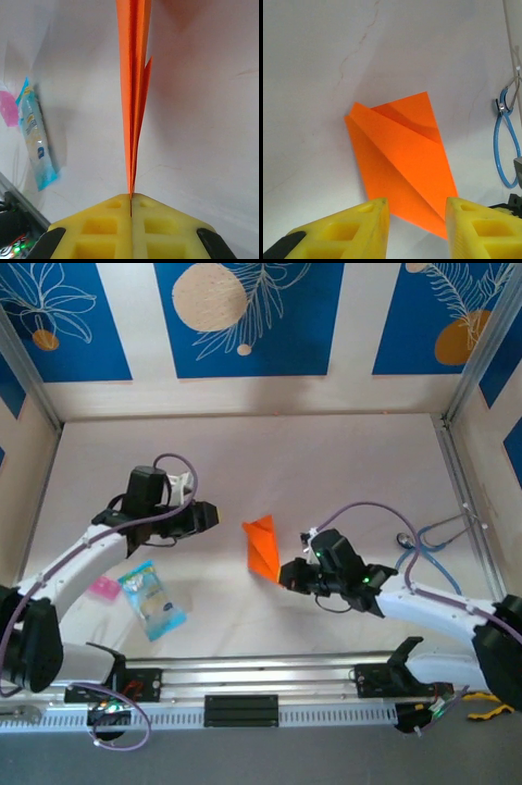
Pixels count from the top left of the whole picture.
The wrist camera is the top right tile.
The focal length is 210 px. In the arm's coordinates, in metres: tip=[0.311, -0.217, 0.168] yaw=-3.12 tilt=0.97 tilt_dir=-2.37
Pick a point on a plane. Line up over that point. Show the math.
Plane: at (402, 156)
Spot straight below the gripper: (300, 184)
Error right in the image ≈ 0.079 m
Error up in the image ≈ 0.025 m
Image right, in the arm's axes = (cos(yaw), sin(yaw)) = (cos(-3.12), sin(-3.12)) = (-1.000, -0.022)
Image up, in the arm's axes = (-sin(yaw), cos(yaw)) = (0.022, -1.000)
Move = error right * image right + error up * image up = 0.079 * (-1.000, -0.022) + 0.025 * (0.022, -1.000) = (-0.078, -0.027) m
Target = tip + move = (0.311, -0.217) + (-0.078, -0.027) = (0.233, -0.244) m
Distance to move = sqrt((-0.078)^2 + (-0.027)^2) = 0.083 m
Lined up to begin with (within 0.02 m)? 0.083 >= 0.02, so no
